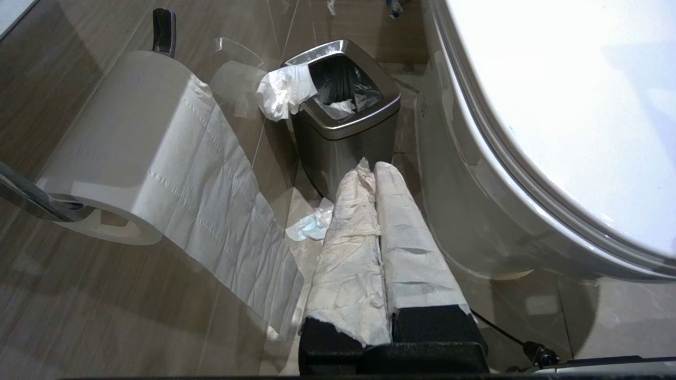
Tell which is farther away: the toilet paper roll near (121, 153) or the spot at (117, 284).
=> The spot at (117, 284)
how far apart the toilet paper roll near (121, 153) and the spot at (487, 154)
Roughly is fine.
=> 365 mm
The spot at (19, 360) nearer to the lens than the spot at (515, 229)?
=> Yep
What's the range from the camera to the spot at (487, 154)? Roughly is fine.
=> 400 mm
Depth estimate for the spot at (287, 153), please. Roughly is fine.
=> 827 mm
